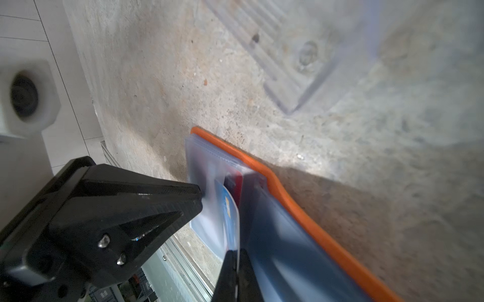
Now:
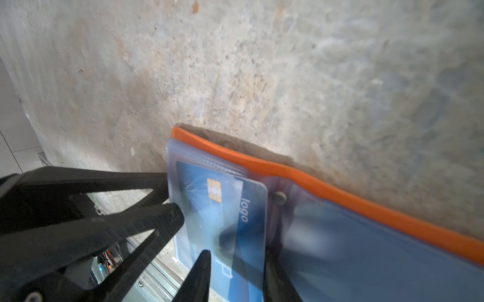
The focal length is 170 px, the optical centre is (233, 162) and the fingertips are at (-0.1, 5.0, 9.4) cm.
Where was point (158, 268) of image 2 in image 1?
[177, 248]
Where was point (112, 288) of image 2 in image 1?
[148, 244]
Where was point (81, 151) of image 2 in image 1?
[130, 149]
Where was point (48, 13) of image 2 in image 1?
[117, 54]
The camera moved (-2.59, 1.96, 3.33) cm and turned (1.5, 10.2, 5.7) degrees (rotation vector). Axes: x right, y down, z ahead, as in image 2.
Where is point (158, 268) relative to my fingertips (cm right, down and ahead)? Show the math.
Same point in image 1: (177, 248)
Lens distortion: small
Corrected for the turn = (177, 248) rotated by (-1.5, -10.2, -5.7) degrees = (150, 268)
Parallax in x = 150 - 158 = -8 px, too small to triangulate
Depth: about 21.1 cm
Right of the camera: about -9.3 cm
Down from the camera: about 12.2 cm
From the fingertips = (right, down, depth) - fingertips = (-9.3, 12.2, 21.1) - (-0.1, 5.0, 9.4) = (-9.2, 7.2, 11.7) cm
Between the fingers? no
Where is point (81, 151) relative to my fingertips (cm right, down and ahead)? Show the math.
Same point in image 1: (130, 149)
Lens distortion: small
Corrected for the turn = (130, 149) rotated by (-1.5, -10.2, -5.7) degrees = (83, 165)
Parallax in y = 165 - 151 = 14 px
Pixels from centre = 165 - 162 = 3 px
Depth = (focal length * move down - pixels from centre * move ahead) / parallax = (170 * 1.96 - 3 * 3.33) / 14 = (333.2 - 9.99) / 14 = 323.21 / 14 = 23.1 cm
Right of the camera = (x - centre x) * depth / focal length = (81 - 233) * 23.1 / 170 = -20.7 cm
Down from the camera = (y - centre y) * depth / focal length = (151 - 162) * 23.1 / 170 = -1.5 cm
From the fingertips = (right, down, depth) - fingertips = (-20.7, -1.5, 23.1) - (-0.1, 5.0, 9.4) = (-20.6, -6.5, 13.7) cm
Between the fingers? no
